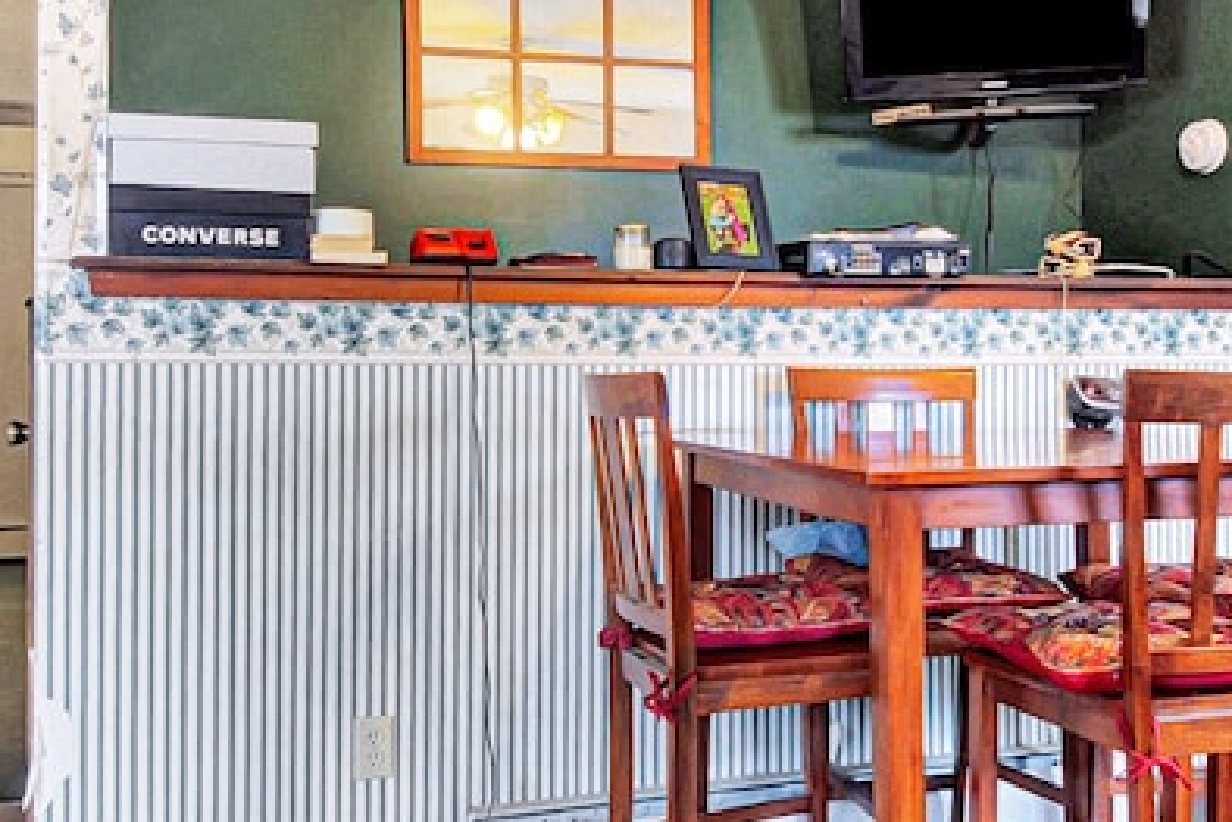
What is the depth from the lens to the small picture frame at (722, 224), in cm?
301.8
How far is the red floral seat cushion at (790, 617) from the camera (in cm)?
218.8
